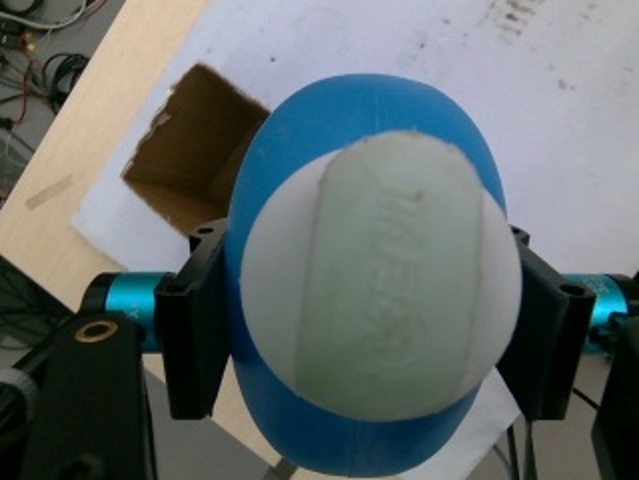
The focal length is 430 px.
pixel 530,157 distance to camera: 417 millimeters
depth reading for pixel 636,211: 409 millimeters
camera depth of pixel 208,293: 82 millimeters
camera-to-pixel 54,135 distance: 495 millimeters
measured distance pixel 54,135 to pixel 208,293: 520 millimeters
